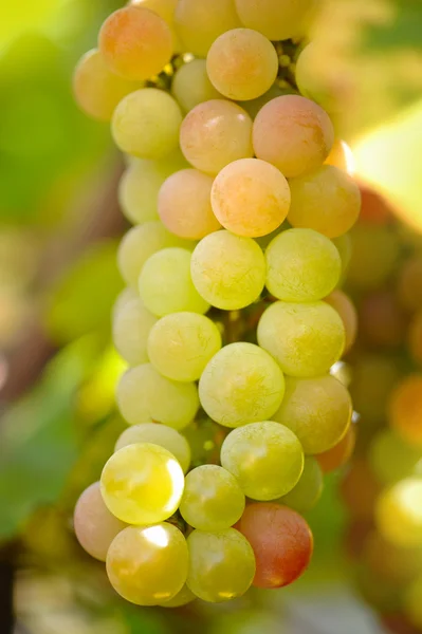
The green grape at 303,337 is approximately 1.7 cm in width.
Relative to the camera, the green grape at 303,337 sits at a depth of 20.4 cm.
